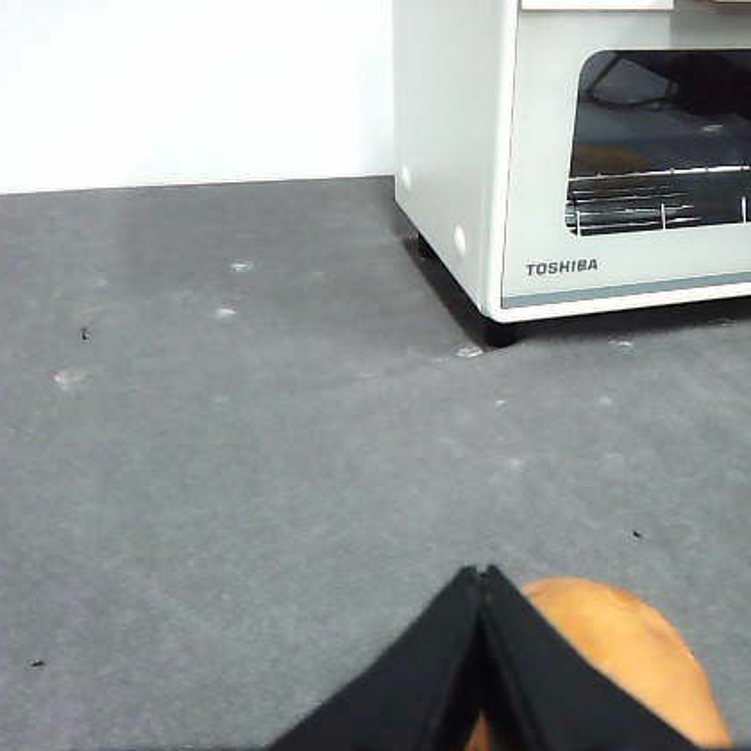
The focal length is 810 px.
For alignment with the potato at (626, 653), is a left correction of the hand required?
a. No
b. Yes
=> a
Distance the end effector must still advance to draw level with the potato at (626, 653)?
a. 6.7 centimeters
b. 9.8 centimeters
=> a
